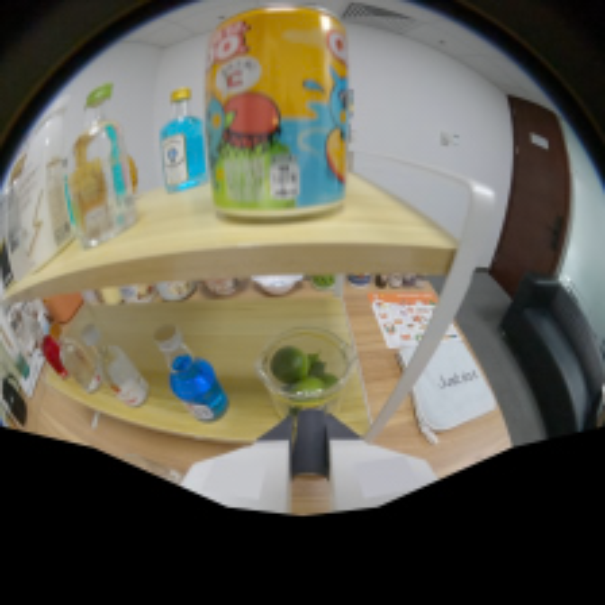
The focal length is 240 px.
(1) What's the distance from my viewpoint to the blue bottle seen at 195,384? Reply in plain English.
Solution: The estimated depth of the blue bottle seen at 195,384 from the camera is 15 centimetres.
(2) Would the point at 239,384 be more than 30 centimetres from the camera in this shot? (yes/no)
Solution: No.
(3) If you measured from the camera, would the point at 352,179 or the point at 193,344 be closer? Reply in plain English.
Solution: Of the two, the point at 352,179 and the point at 193,344, the one nearest the camera is the point at 352,179.
